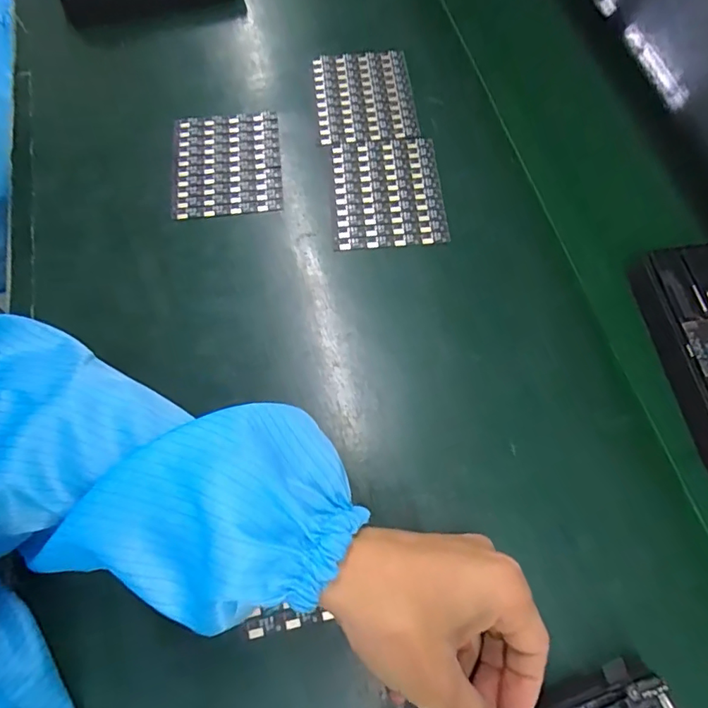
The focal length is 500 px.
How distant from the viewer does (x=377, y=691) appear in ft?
0.874

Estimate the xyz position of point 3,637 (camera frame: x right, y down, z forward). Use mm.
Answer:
(-182, 147, 262)

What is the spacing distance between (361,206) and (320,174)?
47 millimetres

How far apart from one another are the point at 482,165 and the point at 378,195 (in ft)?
0.279

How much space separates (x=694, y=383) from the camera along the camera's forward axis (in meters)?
0.309

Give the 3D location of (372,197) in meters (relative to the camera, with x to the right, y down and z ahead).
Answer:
(0.014, -0.119, 0.383)

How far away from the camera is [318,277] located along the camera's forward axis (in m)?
0.359

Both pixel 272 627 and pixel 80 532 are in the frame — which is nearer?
pixel 80 532

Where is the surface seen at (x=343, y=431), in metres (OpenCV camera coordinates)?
(-0.007, 0.048, 0.316)

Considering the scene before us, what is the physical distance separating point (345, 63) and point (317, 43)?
0.053 m

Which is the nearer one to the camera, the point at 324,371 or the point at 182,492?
the point at 182,492

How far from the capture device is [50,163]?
0.416 meters

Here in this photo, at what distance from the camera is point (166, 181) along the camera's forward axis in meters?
0.391

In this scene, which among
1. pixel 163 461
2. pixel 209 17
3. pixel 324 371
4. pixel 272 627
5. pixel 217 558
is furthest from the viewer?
pixel 209 17

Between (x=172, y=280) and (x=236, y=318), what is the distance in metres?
0.055

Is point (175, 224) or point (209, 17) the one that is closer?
point (175, 224)

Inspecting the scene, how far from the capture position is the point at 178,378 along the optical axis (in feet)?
1.096

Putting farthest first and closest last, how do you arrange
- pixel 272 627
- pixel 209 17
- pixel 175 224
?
1. pixel 209 17
2. pixel 175 224
3. pixel 272 627

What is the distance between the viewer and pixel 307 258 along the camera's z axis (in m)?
0.364

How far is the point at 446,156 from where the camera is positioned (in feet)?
1.331

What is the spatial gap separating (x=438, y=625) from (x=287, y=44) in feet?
1.600

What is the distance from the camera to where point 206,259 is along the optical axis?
36.9 centimetres

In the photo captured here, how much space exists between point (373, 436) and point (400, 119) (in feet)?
0.879
